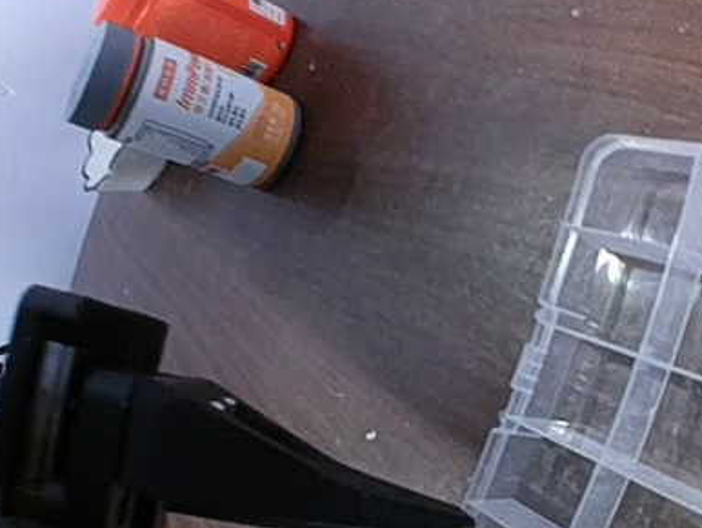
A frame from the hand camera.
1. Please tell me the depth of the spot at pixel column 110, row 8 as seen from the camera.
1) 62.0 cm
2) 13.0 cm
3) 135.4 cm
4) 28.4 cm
4
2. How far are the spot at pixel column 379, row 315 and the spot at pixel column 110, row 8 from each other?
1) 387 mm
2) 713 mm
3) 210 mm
3
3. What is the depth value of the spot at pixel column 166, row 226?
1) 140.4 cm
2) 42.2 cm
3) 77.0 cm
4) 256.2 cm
2
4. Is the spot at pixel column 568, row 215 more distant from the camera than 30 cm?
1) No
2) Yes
1
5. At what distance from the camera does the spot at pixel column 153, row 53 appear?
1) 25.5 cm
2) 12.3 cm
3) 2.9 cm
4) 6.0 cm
1
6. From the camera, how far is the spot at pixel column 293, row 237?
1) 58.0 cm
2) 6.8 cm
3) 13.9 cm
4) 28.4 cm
4
